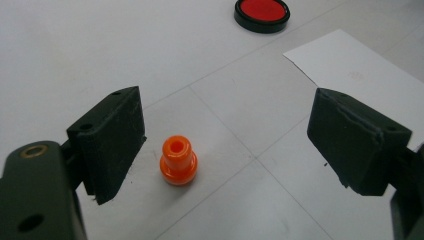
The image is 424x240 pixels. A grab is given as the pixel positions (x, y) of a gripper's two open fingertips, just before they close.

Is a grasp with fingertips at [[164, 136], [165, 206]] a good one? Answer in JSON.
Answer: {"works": true}

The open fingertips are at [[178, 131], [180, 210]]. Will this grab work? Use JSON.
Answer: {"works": true}

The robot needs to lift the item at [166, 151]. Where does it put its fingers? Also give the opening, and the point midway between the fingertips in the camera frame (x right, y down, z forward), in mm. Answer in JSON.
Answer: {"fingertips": [[143, 175], [212, 162]], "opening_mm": 47, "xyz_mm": [-23, 33, 150]}

